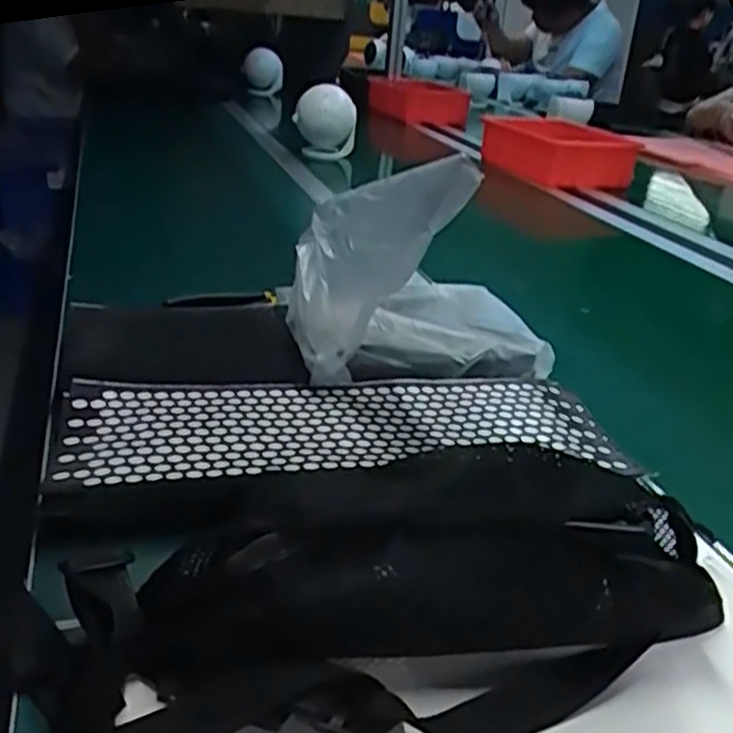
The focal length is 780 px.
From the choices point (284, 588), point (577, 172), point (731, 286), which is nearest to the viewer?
point (284, 588)

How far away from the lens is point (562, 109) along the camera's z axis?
75.75 inches

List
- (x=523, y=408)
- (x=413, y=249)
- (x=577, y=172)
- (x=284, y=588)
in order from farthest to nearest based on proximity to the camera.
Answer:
(x=577, y=172) → (x=523, y=408) → (x=413, y=249) → (x=284, y=588)

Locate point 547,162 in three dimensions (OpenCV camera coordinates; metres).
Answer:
(0.317, -0.358, 1.370)

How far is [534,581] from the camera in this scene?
377 mm

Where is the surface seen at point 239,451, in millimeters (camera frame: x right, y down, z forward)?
(-79, 53, 487)

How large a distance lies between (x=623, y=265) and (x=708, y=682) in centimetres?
126.7

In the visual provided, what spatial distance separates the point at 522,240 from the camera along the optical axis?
4.891ft

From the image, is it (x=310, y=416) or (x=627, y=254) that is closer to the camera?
(x=310, y=416)

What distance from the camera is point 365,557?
0.355 metres

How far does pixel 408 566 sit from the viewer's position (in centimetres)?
36.1

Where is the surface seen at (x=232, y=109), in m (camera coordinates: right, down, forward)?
(-0.348, -0.669, 2.031)

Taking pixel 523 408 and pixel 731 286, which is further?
pixel 731 286

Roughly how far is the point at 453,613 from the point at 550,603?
50 mm

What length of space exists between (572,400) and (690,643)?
0.777 feet

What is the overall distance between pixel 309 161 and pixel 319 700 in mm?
1186

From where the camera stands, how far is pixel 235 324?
2.237 feet

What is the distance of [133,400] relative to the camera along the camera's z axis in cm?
53.6

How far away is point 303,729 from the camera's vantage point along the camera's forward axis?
1.070 feet

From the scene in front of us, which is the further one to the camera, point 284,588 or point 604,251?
point 604,251

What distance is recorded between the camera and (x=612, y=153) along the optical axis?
55.76 inches

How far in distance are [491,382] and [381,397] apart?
9.3 cm

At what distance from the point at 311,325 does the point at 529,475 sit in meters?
0.242
